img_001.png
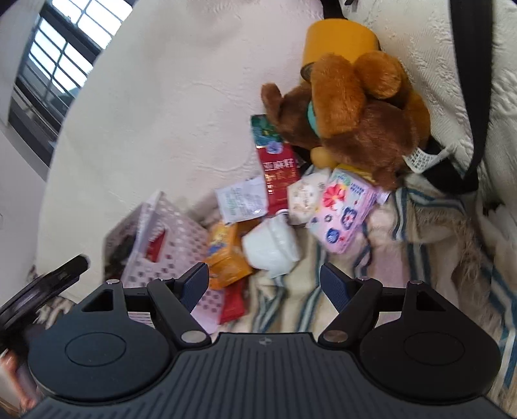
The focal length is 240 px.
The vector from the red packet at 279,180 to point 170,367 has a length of twenty-nine centimetres.
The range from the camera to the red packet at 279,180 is thirty-two centimetres.
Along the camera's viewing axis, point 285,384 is four centimetres out.
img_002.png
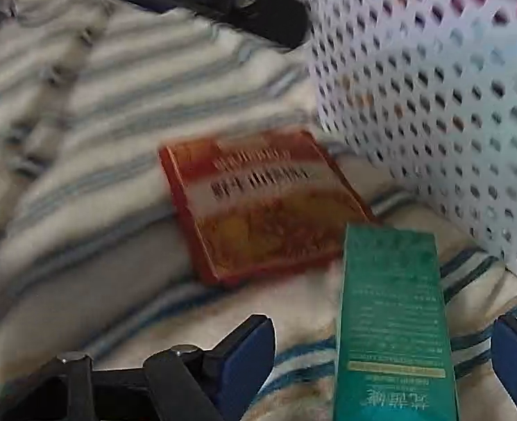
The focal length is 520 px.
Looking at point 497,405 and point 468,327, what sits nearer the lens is point 497,405.
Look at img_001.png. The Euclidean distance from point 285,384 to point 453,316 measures six centimetres.
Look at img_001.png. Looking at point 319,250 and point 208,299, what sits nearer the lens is point 319,250.
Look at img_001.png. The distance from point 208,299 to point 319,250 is sixteen centimetres.
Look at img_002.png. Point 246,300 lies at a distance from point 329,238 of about five centimetres.
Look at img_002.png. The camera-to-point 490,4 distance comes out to fifteen centimetres.
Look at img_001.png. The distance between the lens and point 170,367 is four centimetres.
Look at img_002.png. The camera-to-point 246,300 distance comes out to twenty-four centimetres.
